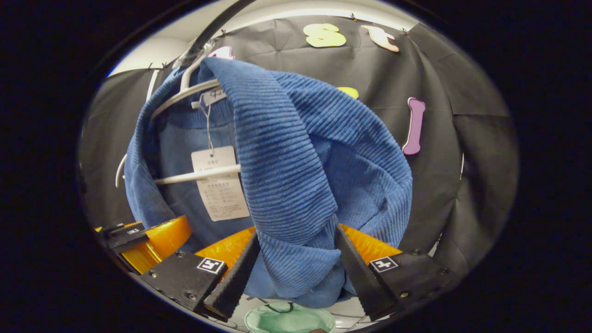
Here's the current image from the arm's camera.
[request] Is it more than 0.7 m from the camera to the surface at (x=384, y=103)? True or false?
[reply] false
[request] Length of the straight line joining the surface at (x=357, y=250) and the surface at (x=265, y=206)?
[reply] 7 cm
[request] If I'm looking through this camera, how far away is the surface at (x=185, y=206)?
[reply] The depth is 13 cm.
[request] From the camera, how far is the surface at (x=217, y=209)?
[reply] The surface at (x=217, y=209) sits about 14 cm away.
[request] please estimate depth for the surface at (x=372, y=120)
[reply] The surface at (x=372, y=120) sits about 9 cm away.
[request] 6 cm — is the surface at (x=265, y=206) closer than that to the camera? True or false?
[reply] false
